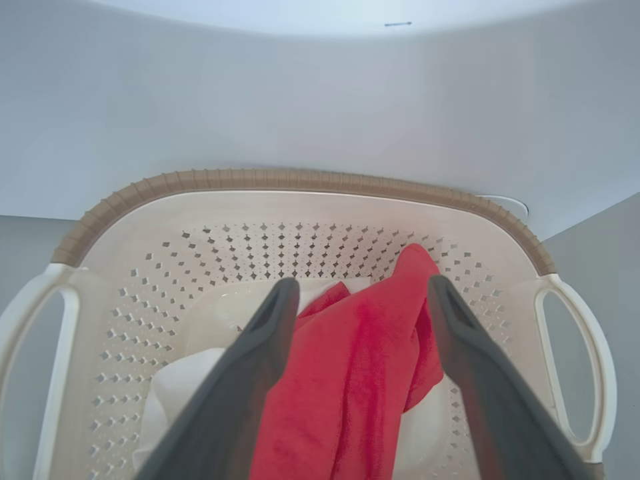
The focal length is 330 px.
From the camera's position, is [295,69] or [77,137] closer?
[295,69]

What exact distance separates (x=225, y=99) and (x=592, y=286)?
0.46m

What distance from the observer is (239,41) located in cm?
13.4

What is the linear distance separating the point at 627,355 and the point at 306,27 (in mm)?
495

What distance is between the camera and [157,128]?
189mm

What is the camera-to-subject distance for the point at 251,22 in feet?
0.41

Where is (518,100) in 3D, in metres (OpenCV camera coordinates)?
(0.100, -0.071, 0.151)

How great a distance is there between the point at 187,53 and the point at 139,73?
28mm

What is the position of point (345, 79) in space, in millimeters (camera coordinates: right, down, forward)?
(12, -74, 148)

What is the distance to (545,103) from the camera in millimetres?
150

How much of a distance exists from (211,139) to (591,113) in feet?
0.70

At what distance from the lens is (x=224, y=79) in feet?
0.50

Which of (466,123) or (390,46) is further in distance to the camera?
(466,123)

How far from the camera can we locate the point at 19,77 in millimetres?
156

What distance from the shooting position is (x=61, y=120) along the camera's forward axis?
18.6 centimetres

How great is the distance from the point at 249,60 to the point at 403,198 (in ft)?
0.43

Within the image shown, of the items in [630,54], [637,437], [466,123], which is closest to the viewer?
[630,54]

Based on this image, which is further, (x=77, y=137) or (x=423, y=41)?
(x=77, y=137)

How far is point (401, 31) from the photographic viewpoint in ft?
0.40

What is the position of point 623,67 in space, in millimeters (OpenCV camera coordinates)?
(137, -79, 125)

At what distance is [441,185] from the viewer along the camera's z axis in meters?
0.24

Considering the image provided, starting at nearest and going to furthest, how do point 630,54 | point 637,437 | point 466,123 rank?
1. point 630,54
2. point 466,123
3. point 637,437
